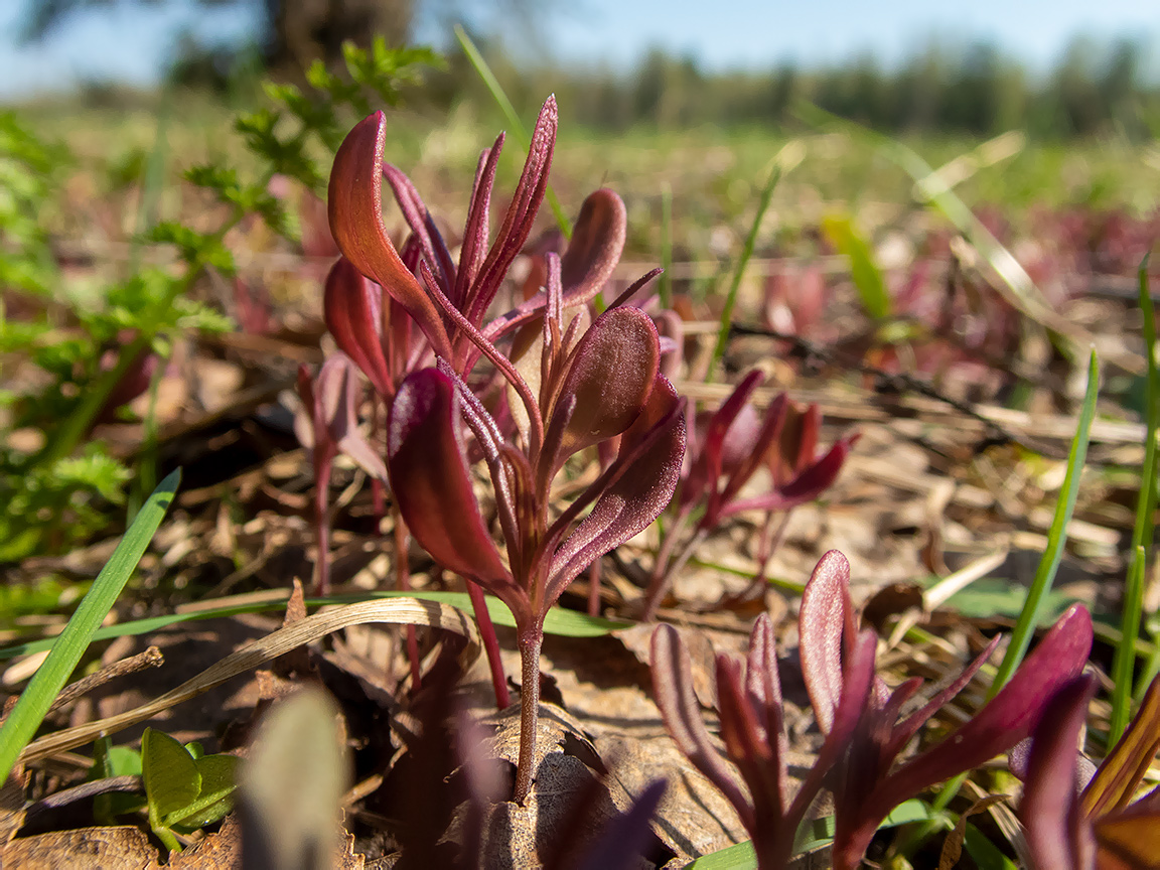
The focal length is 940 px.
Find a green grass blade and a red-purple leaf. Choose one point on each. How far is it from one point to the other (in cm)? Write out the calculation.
Green grass blade: at (1053, 537), depth ≈ 9.8 cm
Red-purple leaf: at (372, 230), depth ≈ 7.3 cm
Gap in the image plane ≈ 7.1 cm
Depth gap = 9.8 - 7.3 = 2.5 cm
Distance = sqrt(gap in the image plane^2 + depth gap^2) = sqrt(7.1^2 + 2.5^2) = 7.5 cm
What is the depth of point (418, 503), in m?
0.067
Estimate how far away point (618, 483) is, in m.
0.080
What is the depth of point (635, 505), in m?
0.080
